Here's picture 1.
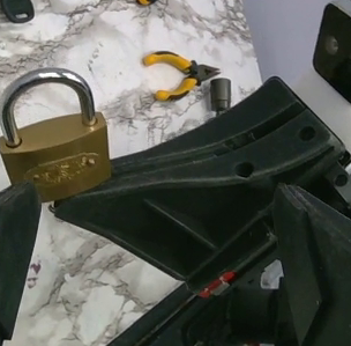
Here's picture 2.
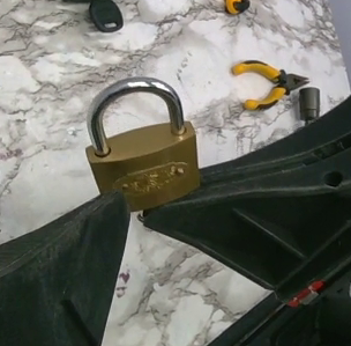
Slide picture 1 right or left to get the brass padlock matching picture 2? right
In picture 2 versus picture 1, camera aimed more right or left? left
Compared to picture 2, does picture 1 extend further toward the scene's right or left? right
